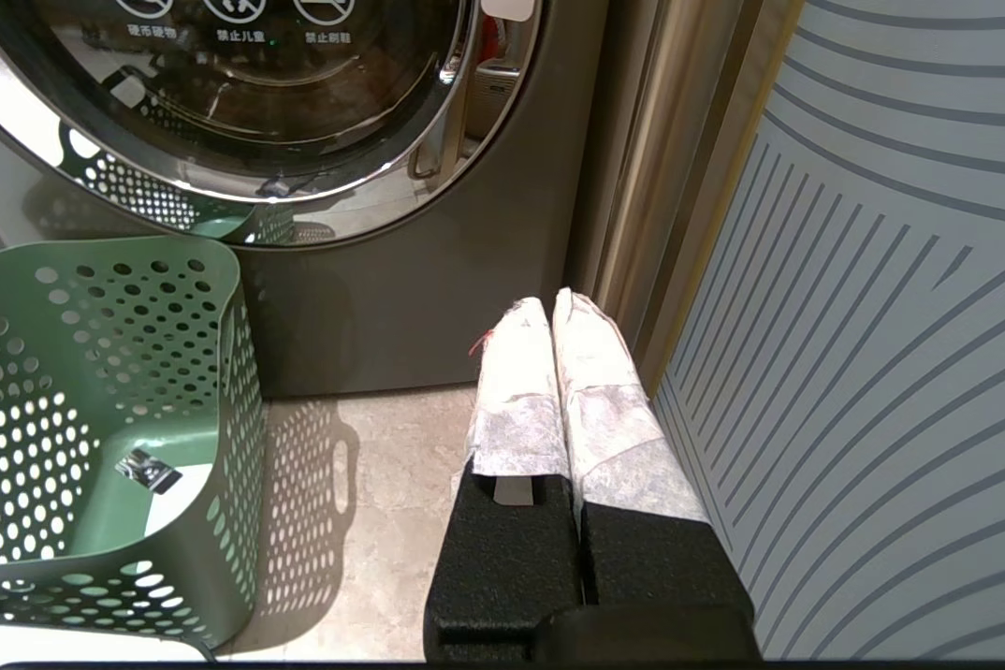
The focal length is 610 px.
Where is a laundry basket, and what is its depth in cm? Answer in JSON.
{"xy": [85, 373], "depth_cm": 74.2}
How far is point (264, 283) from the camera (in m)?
0.725
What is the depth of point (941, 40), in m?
0.182
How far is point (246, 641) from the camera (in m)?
0.658
